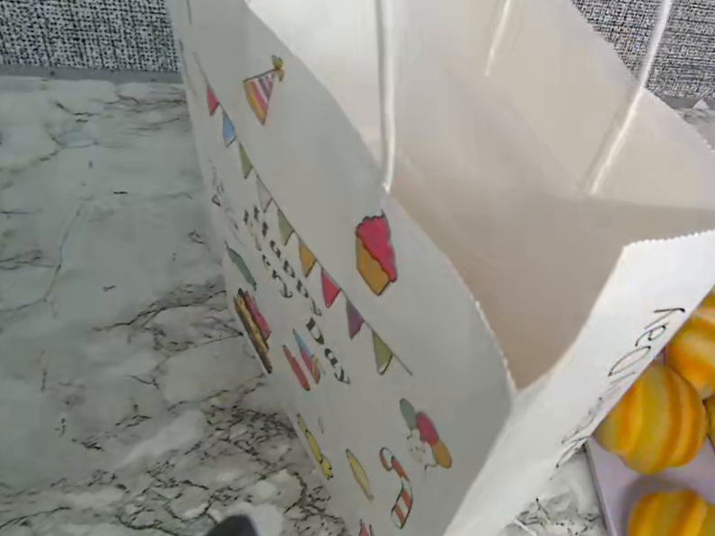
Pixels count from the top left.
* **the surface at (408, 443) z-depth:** 21.3 cm
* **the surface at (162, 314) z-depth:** 44.7 cm
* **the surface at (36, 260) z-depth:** 46.5 cm
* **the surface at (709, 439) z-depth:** 40.5 cm
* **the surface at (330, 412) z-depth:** 30.3 cm
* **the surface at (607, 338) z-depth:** 17.6 cm
